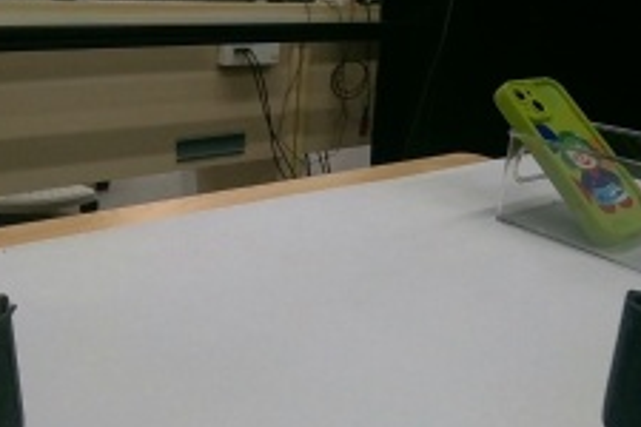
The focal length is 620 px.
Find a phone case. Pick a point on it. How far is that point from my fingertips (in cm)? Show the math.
Where the fingertips would meet: at (299, 319), depth ≈ 11.4 cm
Phone case: at (599, 189), depth ≈ 45.4 cm
Ahead = object depth − fingertip depth = 45.4 − 11.4 = 34.0 cm
Right of the fingertips ≈ 25.1 cm
Down from the fingertips ≈ -7.4 cm
Distance = √(ahead² + right² + down²) = √(34.0² + 25.1² + (-7.4)²) = 42.9 cm
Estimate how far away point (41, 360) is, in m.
0.311
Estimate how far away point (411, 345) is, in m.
0.332
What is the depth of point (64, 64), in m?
1.403
